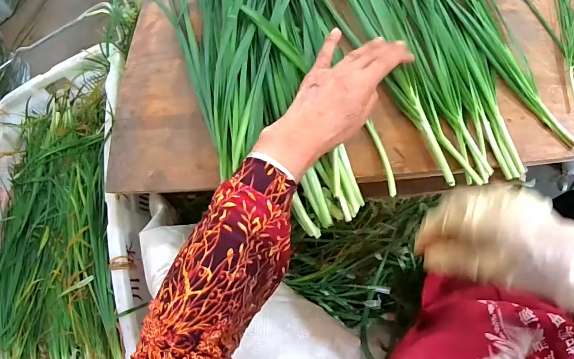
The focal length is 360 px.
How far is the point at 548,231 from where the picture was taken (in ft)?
0.647

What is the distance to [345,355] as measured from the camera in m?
0.367

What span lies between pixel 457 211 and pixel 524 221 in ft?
0.161

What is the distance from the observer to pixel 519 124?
12.80 inches

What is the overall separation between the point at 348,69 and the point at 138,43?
32.3 cm

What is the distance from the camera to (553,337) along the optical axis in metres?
0.301

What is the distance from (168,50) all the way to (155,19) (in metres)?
0.071

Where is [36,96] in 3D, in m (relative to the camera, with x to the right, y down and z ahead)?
(-0.623, -0.174, 0.710)

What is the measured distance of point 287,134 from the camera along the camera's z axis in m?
0.301

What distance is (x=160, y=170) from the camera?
1.345 feet

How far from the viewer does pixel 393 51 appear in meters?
0.329

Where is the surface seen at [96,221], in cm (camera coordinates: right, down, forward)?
(-34.1, 8.1, 58.0)

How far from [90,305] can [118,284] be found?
0.468 ft

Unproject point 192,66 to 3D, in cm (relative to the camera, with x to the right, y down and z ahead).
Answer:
(-12.0, -13.3, 41.8)

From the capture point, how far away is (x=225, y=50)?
14.76 inches

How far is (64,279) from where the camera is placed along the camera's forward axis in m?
0.607

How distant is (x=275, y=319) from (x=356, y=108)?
0.239m
